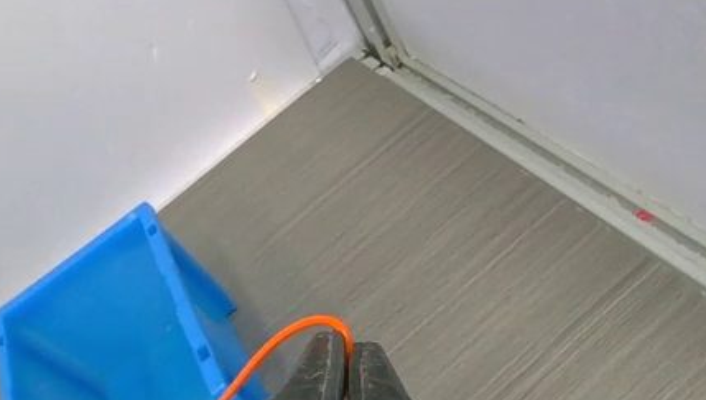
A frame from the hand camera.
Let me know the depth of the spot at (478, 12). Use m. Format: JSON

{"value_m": 0.570}

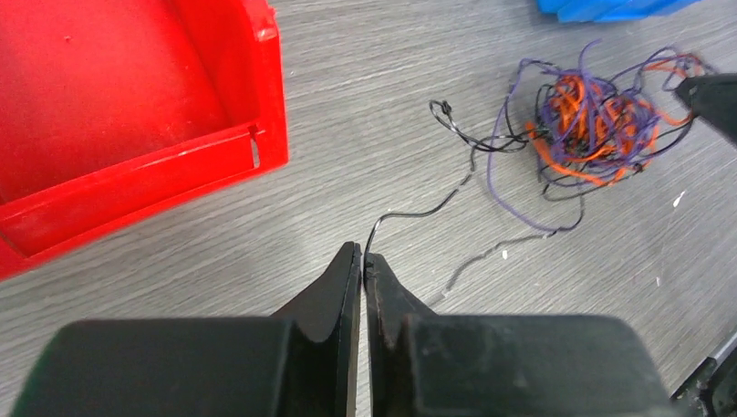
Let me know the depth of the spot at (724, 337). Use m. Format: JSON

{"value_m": 0.391}

